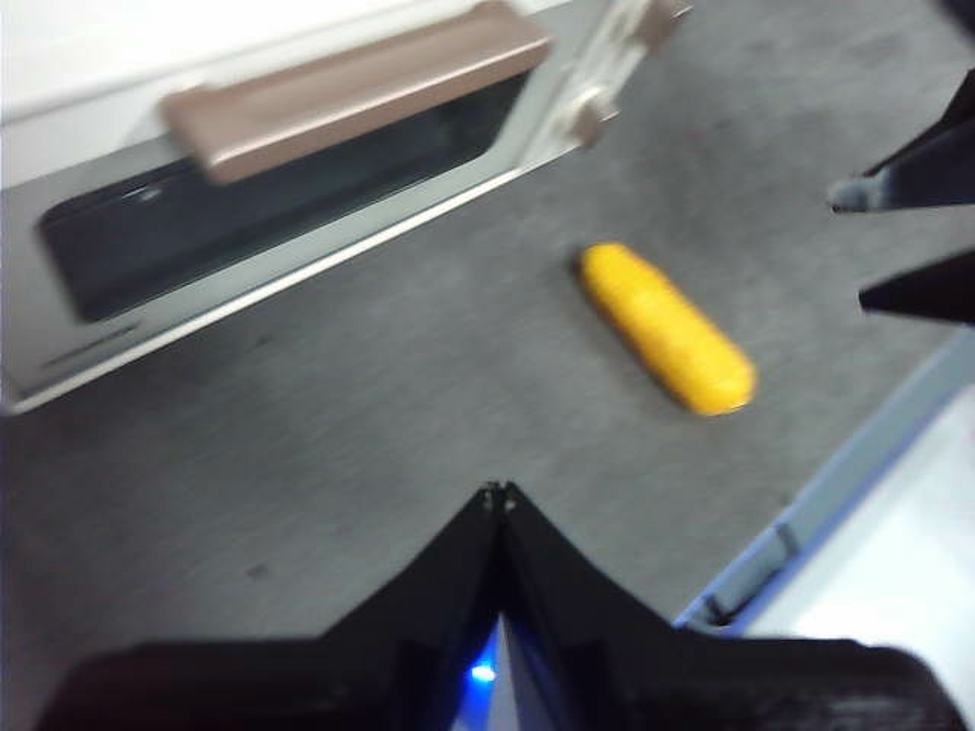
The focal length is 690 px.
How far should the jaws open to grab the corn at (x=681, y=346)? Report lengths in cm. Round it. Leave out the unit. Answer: 5
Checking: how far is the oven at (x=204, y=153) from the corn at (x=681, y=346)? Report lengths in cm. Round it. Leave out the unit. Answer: 31
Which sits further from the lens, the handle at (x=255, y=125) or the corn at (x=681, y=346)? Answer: corn
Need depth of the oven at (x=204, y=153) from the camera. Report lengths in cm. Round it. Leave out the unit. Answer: 19
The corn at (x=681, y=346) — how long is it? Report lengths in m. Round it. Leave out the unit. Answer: 0.14
